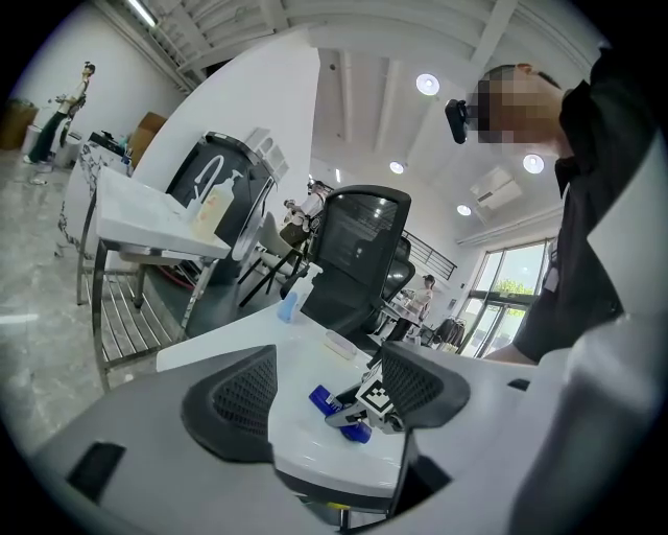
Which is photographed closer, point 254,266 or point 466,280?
point 254,266

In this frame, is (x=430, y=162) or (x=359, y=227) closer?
(x=359, y=227)

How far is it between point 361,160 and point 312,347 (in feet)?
24.820

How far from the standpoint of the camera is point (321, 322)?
543mm

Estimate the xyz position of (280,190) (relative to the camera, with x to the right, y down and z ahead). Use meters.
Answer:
(-1.035, -1.630, 3.048)

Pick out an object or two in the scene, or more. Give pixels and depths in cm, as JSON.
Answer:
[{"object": "bottle", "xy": [321, 400], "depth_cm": 29.6}]

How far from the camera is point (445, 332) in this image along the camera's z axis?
3.985 metres

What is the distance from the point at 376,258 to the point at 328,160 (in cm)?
738.7

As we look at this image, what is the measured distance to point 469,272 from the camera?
4.698m

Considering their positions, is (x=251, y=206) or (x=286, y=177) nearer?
(x=251, y=206)

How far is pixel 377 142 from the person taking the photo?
17.098 feet

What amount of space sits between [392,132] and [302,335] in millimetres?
6938

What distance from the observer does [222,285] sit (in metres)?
1.266

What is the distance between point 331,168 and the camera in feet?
20.833

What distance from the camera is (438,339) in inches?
165.04

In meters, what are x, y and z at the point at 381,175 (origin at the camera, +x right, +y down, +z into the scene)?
(2.204, -3.937, 5.927)

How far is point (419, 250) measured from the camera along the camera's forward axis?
572.2 centimetres

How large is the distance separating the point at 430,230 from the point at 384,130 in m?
4.265
